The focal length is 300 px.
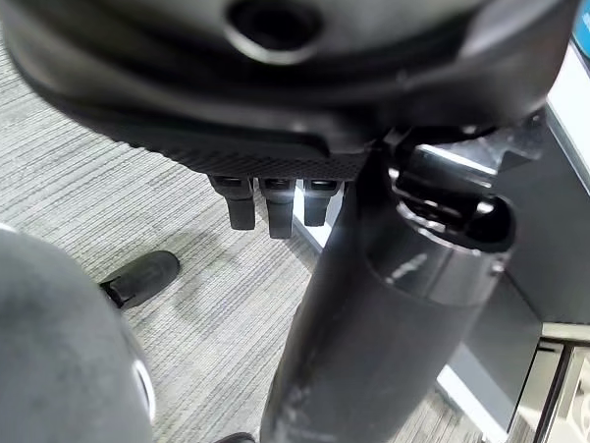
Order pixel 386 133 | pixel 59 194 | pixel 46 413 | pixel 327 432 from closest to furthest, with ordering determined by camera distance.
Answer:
pixel 386 133 → pixel 327 432 → pixel 46 413 → pixel 59 194

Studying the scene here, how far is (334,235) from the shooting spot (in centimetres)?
7.2

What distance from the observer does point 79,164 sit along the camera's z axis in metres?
0.524

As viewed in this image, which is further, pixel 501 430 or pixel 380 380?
pixel 501 430

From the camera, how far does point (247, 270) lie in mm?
580

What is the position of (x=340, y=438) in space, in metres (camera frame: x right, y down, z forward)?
(0.013, 0.063, 0.084)

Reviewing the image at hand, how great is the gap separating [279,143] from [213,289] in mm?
533

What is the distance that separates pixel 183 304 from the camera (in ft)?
1.754

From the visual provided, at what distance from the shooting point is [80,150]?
52.9 centimetres

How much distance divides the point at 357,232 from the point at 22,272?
20.0cm

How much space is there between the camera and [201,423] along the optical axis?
1.686 feet

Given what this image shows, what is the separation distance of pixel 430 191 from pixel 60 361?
0.196 metres

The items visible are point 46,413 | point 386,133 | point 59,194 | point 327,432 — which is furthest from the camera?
point 59,194

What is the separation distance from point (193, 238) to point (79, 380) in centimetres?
40.3

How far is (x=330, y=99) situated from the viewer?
52 millimetres

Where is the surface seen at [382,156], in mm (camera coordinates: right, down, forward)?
(19, -14, 62)

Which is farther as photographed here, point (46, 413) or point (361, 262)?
point (46, 413)

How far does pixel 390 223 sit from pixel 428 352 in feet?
0.103

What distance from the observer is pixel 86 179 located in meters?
0.523

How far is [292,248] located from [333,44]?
0.576 metres

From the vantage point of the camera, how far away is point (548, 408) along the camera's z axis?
0.599 metres

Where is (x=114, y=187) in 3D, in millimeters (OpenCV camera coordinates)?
(-304, -57, 532)

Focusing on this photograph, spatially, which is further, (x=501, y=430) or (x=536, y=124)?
(x=501, y=430)
